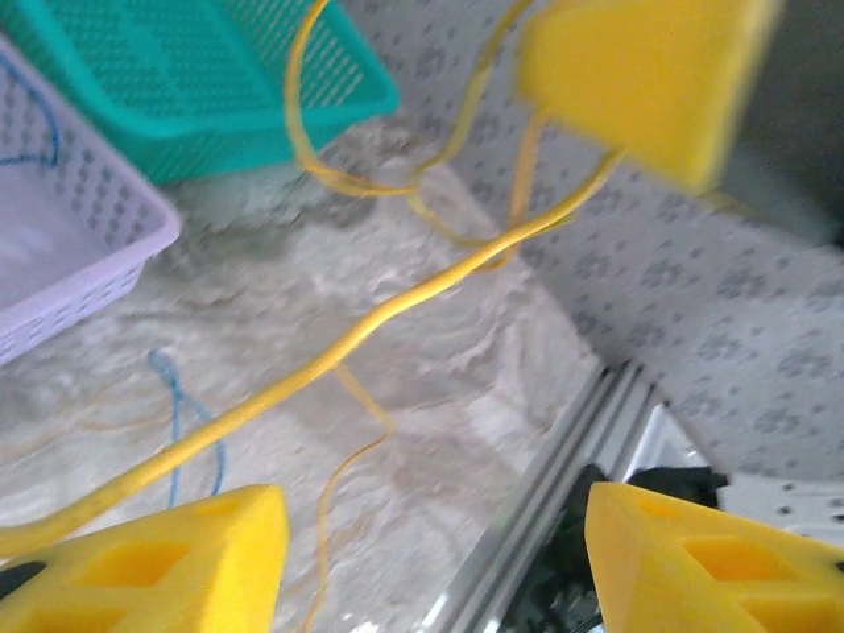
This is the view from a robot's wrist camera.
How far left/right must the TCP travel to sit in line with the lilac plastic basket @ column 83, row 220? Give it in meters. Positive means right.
-0.228

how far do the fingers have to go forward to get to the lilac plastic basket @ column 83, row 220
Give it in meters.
0.256

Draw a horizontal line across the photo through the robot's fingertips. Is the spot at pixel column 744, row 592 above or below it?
below

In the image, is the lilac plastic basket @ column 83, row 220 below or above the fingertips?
above

